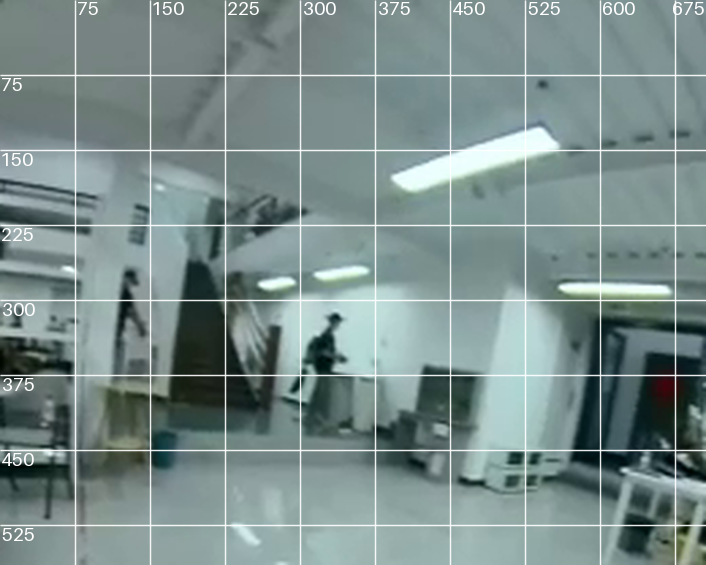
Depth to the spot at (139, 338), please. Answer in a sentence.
The camera sees the spot at (139, 338) at a depth of 522 centimeters.
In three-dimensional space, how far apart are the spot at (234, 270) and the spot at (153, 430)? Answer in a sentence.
Going straight from the spot at (234, 270) to the spot at (153, 430) covers 336 centimeters.
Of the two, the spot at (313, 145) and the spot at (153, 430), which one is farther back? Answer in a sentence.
Of the spot at (313, 145) and the spot at (153, 430), the one with the larger depth is the spot at (313, 145).
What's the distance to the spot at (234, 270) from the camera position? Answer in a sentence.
The camera is separated from the spot at (234, 270) by 621 centimeters.
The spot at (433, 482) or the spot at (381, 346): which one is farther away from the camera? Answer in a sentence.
Checking the spot at (433, 482) against the spot at (381, 346), the farther from the camera turns out to be the spot at (381, 346).
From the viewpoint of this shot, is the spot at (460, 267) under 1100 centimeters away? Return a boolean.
true
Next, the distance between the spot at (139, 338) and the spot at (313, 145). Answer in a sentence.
The actual distance between the spot at (139, 338) and the spot at (313, 145) is close to 345 centimeters.
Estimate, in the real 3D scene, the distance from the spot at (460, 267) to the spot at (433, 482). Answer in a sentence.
A string stretched from the spot at (460, 267) to the spot at (433, 482) would measure 253 centimeters.
